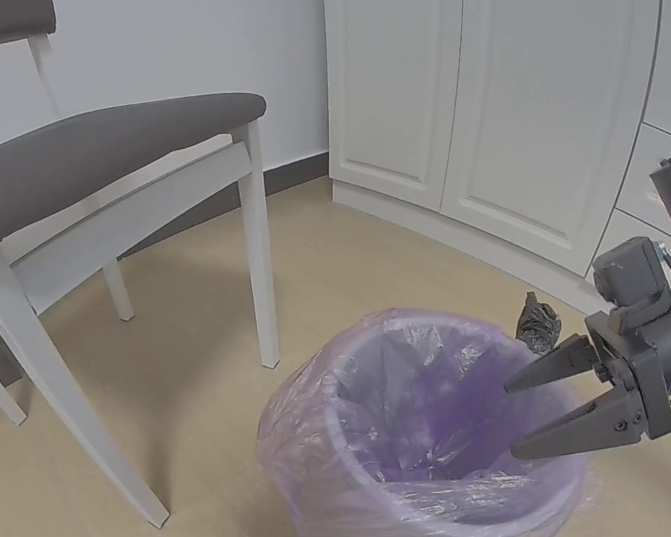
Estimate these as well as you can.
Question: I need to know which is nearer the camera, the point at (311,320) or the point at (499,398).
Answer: the point at (499,398)

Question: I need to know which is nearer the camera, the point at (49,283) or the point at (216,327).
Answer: the point at (49,283)

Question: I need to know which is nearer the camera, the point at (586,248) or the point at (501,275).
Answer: the point at (586,248)

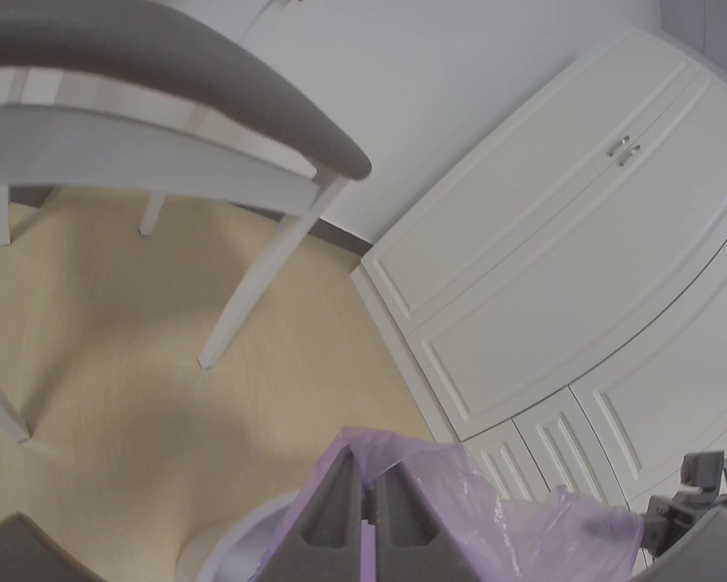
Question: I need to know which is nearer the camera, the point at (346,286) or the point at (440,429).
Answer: the point at (440,429)

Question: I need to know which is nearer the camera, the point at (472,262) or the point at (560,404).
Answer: the point at (560,404)

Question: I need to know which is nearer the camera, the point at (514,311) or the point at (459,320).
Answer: the point at (514,311)

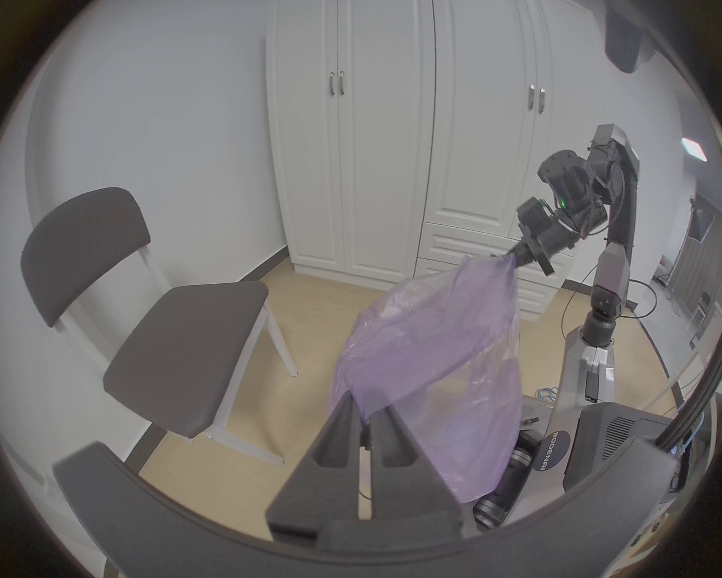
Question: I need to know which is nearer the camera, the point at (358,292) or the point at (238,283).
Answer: the point at (238,283)

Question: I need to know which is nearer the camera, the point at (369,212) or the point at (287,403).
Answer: the point at (287,403)

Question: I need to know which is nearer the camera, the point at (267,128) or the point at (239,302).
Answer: the point at (239,302)

